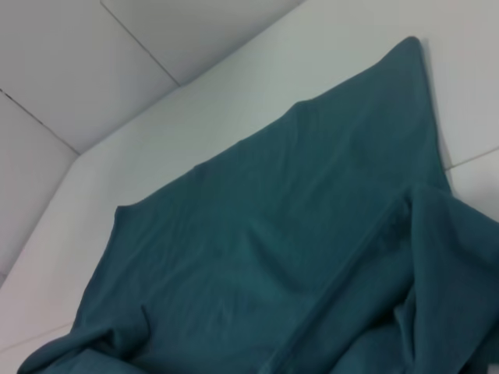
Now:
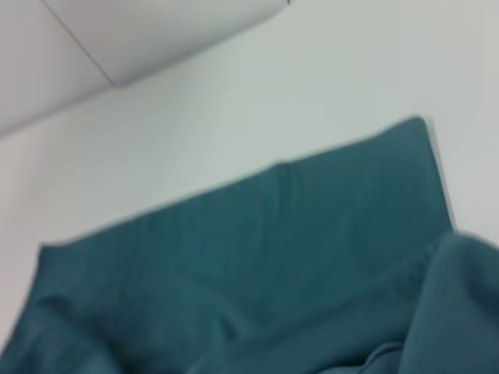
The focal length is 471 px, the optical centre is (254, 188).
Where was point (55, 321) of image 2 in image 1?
[126, 261]
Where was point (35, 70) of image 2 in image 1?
[112, 80]
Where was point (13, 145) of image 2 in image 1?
[100, 147]
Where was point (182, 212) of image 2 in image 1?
[224, 160]
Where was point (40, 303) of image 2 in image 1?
[115, 252]
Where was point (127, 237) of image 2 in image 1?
[181, 189]
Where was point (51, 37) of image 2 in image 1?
[122, 48]
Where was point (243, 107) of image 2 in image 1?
[277, 69]
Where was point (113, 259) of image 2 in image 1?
[170, 208]
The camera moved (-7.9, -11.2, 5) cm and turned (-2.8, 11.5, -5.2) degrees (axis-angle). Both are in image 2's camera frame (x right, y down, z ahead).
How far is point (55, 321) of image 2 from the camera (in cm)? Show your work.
In image 1: (126, 261)
Lens distortion: small
Corrected for the turn = (126, 261) rotated by (2.8, -11.5, 5.2) degrees = (13, 225)
Shift in y = 225 - 321 = -96 px
Pixels from centre = 225 - 188 = 37 px
Depth = (focal length * move down - pixels from centre * move ahead) / shift = (471 * (-11.2) - 37 * 5) / (-96) = (-5275.2 - 185) / (-96) = -5460.2 / (-96) = 56.9 cm
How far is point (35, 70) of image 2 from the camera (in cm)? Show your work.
In image 1: (112, 80)
Lens distortion: small
Corrected for the turn = (112, 80) rotated by (2.8, -11.5, 5.2) degrees = (11, 27)
Shift in y = 27 - 70 = -43 px
Pixels from centre = 27 - 188 = -161 px
Depth = (focal length * move down - pixels from centre * move ahead) / shift = (471 * (-11.2) - (-161) * 5) / (-43) = (-5275.2 - (-805)) / (-43) = -4470.2 / (-43) = 104.0 cm
